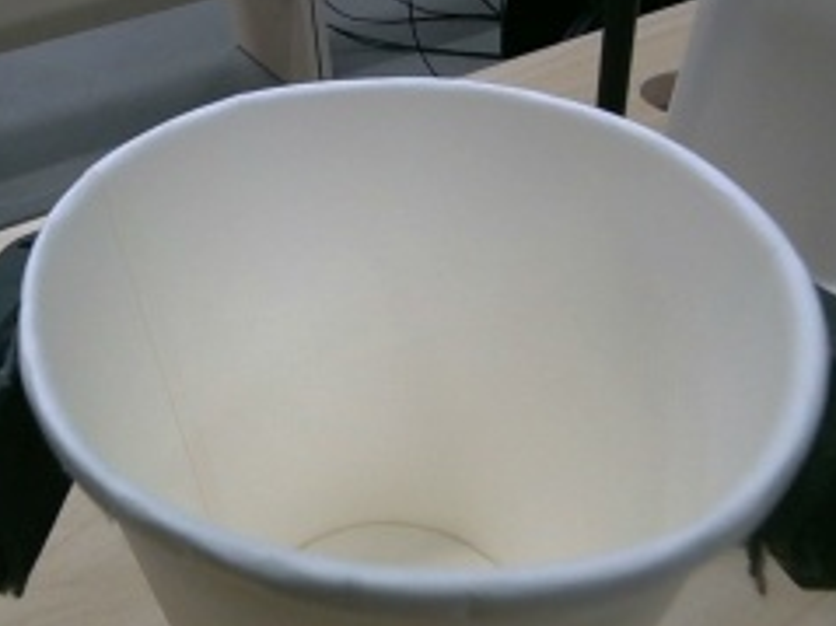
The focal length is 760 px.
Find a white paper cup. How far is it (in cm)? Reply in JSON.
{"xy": [421, 333], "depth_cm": 10.4}
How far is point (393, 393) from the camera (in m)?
0.112
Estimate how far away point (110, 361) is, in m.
0.081
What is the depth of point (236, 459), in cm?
10.8
